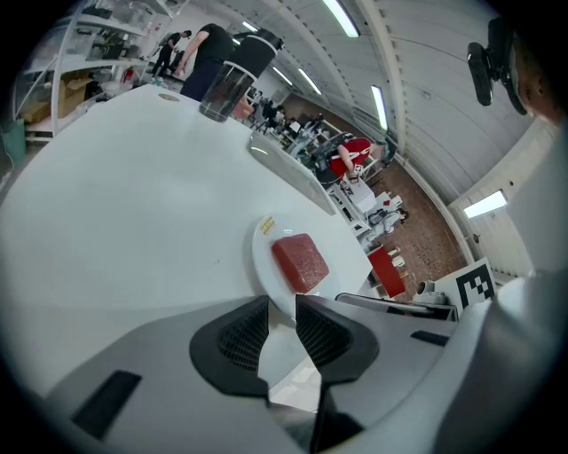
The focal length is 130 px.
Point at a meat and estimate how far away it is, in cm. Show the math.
Position in the image: (301, 262)
Edges: (285, 237), (315, 286)
Span in the image = sqrt((315 - 285)**2 + (286 - 237)**2) = 57 px
True span ~ 6.3 cm
Depth = focal length * true span / span in the image = 130 * 6.3 / 57 = 14.4 cm
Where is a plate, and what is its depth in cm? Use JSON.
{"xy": [263, 254], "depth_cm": 13.1}
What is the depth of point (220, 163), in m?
0.18
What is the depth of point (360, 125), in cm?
328.7
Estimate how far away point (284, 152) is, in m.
0.54
